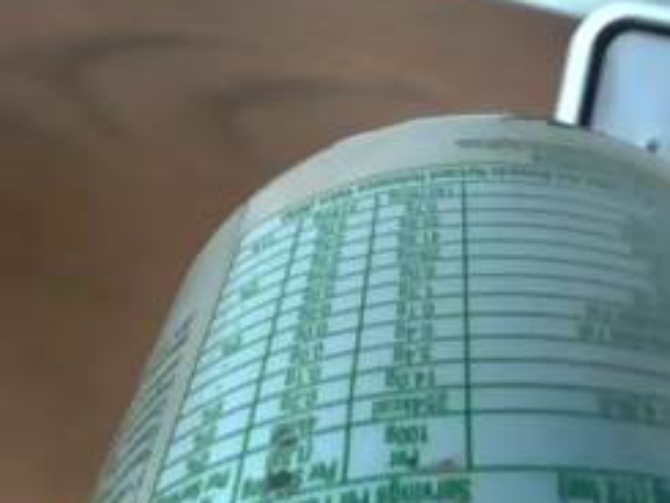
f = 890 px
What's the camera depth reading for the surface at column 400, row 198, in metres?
The depth is 0.080 meters.
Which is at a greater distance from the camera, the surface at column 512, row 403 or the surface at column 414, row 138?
The surface at column 414, row 138, I'd say.
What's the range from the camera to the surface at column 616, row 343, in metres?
Its depth is about 0.065 meters.
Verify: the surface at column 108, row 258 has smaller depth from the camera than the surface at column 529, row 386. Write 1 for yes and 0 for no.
0
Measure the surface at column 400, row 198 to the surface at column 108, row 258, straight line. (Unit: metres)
My estimate is 0.364 meters.
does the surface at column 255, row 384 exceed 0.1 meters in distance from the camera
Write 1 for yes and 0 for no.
0
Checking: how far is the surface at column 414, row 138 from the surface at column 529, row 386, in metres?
My estimate is 0.034 meters.
